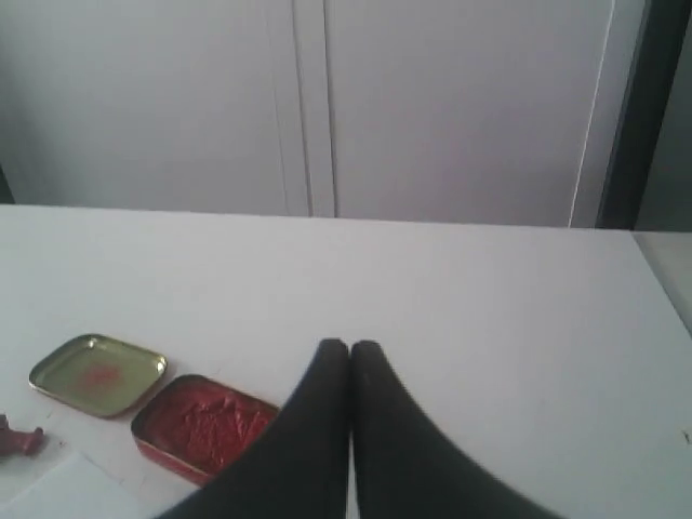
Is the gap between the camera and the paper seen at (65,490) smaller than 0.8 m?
yes
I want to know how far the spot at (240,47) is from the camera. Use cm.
93.4 cm
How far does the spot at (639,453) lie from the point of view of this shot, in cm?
45.9 cm
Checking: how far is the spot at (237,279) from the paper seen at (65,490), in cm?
31.8 cm
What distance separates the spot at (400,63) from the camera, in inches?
35.3 in
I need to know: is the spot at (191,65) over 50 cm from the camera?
yes
